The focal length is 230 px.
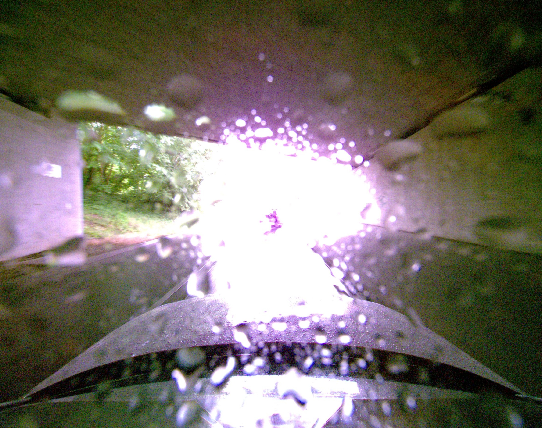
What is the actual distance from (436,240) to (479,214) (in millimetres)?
1389

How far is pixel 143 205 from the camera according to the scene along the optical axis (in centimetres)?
1725

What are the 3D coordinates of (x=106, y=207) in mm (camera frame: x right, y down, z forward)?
(-10209, -427, 13793)

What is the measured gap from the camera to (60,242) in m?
8.03

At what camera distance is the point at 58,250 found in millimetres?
7633

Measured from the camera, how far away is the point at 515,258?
17.3 ft

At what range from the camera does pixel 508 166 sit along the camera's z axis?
614 centimetres

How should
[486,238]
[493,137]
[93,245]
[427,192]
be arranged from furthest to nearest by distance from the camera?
[427,192] > [93,245] > [486,238] > [493,137]

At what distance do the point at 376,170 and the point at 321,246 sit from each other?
7893mm

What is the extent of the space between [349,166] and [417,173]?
26.6ft

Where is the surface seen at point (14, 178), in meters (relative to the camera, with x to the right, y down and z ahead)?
(-7.69, -1.06, 6.56)

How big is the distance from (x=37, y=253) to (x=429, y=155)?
14.3 m

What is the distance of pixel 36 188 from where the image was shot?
7277 millimetres

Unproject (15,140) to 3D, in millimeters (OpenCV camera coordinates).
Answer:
(-7715, -2201, 6544)

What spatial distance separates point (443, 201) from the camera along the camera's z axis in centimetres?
842

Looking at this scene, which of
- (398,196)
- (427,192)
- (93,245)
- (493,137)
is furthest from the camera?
(398,196)

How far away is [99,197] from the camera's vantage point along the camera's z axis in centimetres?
1439

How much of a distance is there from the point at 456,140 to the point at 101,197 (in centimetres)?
1863

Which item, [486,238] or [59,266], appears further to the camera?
[486,238]

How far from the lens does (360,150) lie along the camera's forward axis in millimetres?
13588

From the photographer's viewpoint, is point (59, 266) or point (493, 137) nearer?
point (59, 266)

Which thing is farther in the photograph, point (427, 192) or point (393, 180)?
point (393, 180)

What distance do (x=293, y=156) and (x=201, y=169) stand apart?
260 inches
